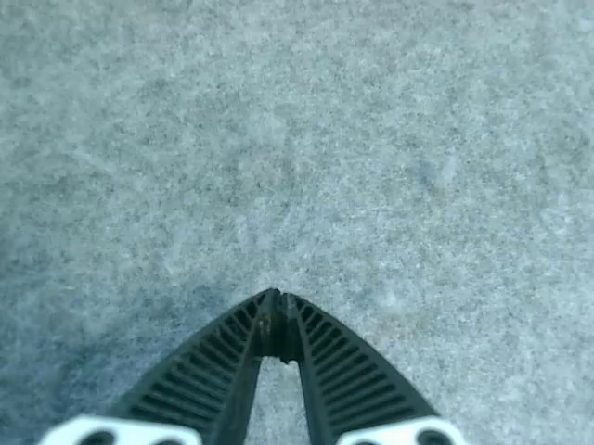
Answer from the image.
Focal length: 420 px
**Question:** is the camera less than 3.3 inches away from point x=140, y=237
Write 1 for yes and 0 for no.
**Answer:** 0

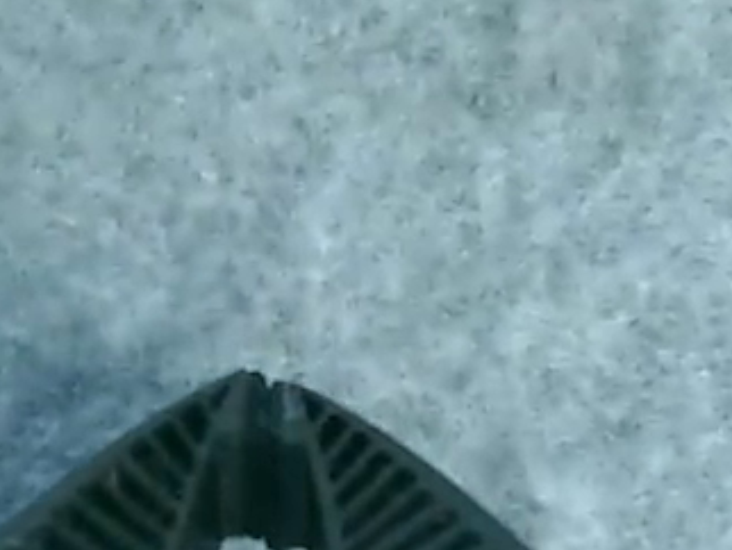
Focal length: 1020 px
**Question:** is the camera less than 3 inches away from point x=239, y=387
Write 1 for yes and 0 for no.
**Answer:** 0

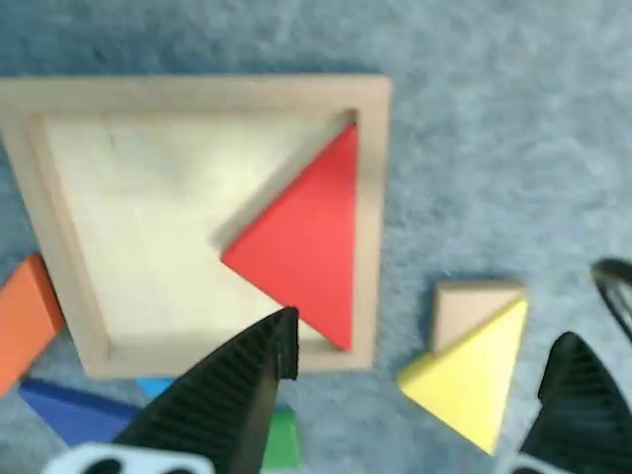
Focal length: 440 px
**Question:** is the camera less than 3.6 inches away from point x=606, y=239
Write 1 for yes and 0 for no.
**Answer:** 0

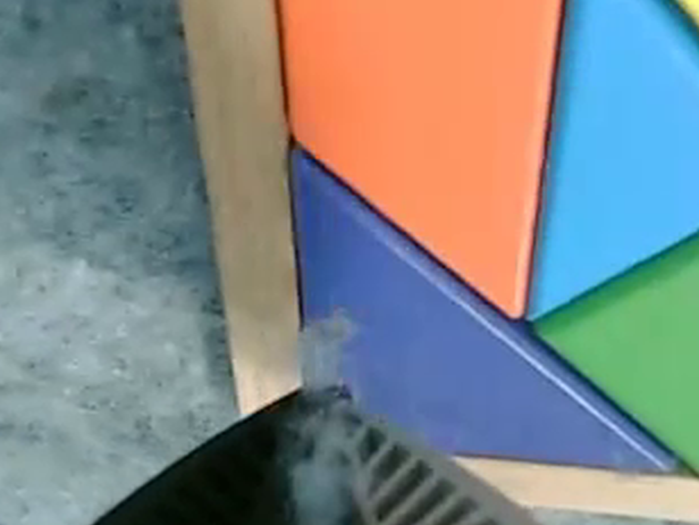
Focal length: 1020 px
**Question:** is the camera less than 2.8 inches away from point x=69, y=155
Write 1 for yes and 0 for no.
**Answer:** 0

